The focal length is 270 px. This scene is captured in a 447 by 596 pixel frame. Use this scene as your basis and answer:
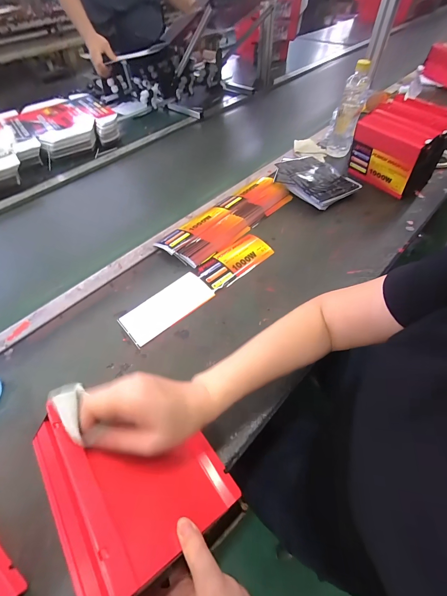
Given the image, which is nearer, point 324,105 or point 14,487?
point 14,487

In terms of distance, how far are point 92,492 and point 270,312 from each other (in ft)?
1.205

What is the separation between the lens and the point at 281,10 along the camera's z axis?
1.108 m

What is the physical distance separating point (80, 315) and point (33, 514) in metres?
0.292

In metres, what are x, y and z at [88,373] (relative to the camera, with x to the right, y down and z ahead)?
(-0.221, 0.124, 0.448)

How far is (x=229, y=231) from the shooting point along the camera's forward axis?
0.609m

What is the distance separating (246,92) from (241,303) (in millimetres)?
1010

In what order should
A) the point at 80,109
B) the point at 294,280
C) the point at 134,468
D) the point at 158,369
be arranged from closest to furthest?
the point at 134,468
the point at 158,369
the point at 294,280
the point at 80,109

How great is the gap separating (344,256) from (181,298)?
1.144ft

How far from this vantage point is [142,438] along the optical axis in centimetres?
25.4

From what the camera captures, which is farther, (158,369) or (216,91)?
(216,91)

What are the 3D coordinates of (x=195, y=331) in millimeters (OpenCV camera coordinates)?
(-50, 60, 483)

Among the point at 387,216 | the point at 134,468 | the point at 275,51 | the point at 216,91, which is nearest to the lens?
the point at 134,468

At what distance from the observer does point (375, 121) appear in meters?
0.612

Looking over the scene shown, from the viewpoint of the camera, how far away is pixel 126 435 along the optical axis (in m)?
0.255

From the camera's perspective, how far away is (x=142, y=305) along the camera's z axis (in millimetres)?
515

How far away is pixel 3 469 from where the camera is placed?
1.220 feet

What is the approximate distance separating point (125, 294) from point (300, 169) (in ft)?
1.732

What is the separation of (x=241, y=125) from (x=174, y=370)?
0.999 meters

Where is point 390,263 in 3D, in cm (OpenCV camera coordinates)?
(33.6, -7.0, 55.0)

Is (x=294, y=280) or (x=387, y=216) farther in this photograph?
(x=387, y=216)

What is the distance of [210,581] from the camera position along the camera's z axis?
0.731ft

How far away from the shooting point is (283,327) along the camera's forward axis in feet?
1.190
